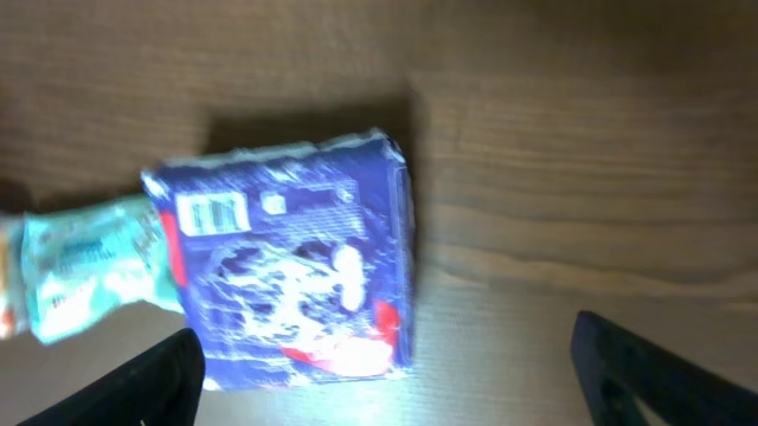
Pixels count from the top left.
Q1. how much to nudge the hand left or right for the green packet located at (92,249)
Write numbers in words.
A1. Left: six inches.

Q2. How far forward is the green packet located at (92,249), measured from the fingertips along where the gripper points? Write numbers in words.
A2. Five inches.

